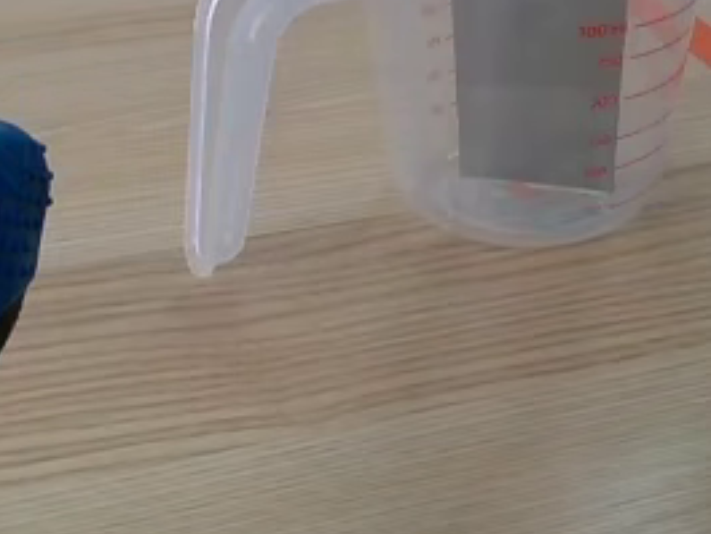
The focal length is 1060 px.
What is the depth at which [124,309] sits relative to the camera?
263mm

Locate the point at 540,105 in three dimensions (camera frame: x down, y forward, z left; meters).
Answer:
(-0.038, 0.247, -0.044)

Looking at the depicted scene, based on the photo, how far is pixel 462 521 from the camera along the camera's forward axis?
20.1 cm

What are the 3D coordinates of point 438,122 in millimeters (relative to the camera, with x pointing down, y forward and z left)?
(-36, 260, -21)

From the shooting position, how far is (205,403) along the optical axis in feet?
0.76

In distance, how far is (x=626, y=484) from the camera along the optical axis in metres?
0.21

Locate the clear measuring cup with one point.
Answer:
[653,89]

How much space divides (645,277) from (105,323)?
133mm

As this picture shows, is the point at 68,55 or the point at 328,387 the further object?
the point at 68,55

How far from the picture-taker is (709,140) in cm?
32.2

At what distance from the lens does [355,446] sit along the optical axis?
0.22 metres

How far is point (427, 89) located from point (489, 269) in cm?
4.9

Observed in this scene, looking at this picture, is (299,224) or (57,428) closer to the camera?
(57,428)

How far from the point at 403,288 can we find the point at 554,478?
72 mm

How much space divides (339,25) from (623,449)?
0.824 ft

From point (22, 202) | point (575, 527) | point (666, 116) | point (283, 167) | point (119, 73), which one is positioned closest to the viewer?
point (22, 202)

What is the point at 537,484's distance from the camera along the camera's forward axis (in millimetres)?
208

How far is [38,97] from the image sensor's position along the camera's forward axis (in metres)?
0.37
